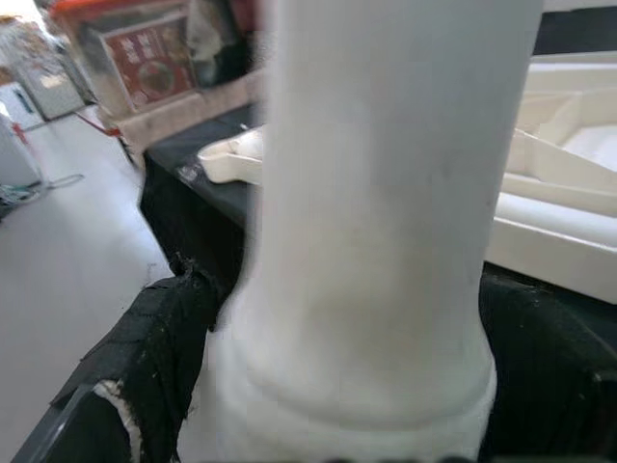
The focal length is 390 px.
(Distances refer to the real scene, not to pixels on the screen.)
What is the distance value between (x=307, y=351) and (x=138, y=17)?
1.093 meters

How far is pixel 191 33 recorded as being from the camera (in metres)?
0.990

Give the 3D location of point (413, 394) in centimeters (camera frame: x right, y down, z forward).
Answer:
(1.5, 2.5, 6.1)

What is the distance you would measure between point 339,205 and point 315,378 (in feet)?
0.088

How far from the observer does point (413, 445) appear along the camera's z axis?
2.34 inches

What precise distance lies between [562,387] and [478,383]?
1.3 cm

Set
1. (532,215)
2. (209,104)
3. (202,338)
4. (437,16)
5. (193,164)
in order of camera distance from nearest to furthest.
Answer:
(437,16) < (202,338) < (532,215) < (193,164) < (209,104)

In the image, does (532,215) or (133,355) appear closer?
(133,355)

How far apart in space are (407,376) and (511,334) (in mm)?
29

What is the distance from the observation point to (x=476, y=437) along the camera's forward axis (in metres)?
0.067

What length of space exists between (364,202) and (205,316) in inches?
2.20

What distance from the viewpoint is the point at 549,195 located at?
0.252 m

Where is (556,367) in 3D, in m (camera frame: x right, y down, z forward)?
(0.040, 0.022, 0.065)

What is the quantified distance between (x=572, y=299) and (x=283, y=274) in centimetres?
21.6

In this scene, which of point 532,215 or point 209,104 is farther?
point 209,104

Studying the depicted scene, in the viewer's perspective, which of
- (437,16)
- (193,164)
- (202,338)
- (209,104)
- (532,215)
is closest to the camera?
(437,16)

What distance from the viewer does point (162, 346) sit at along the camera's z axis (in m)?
0.070

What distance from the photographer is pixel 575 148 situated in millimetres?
338

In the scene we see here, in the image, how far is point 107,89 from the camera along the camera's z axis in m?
0.955

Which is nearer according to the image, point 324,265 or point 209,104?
point 324,265

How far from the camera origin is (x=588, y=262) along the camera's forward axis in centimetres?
20.5

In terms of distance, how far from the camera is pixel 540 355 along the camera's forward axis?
6.9 centimetres

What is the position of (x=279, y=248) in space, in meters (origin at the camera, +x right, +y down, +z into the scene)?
(-0.005, 0.002, 0.062)
